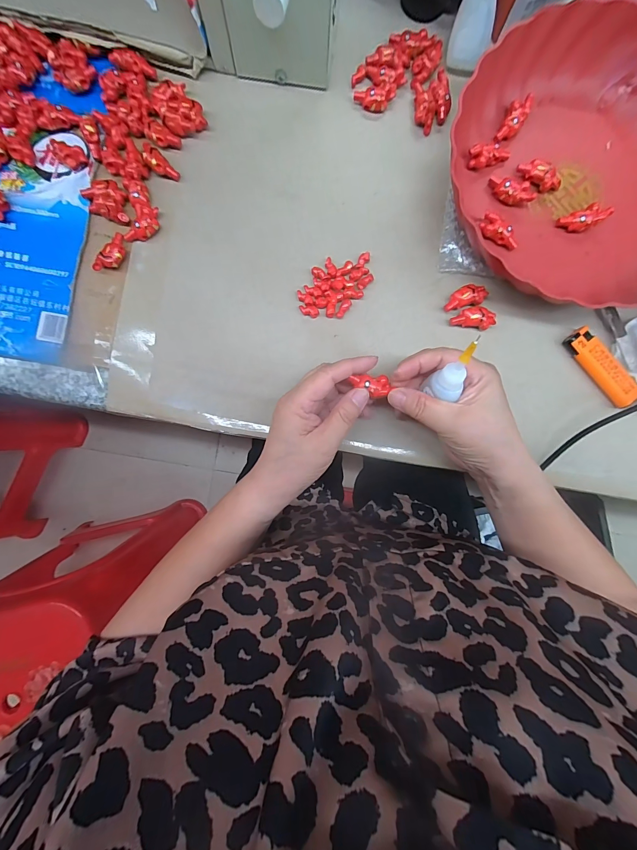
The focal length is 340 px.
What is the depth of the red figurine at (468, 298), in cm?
30.8
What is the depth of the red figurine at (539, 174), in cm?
30.6
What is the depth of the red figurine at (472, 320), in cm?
30.7
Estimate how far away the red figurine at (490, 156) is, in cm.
30.4
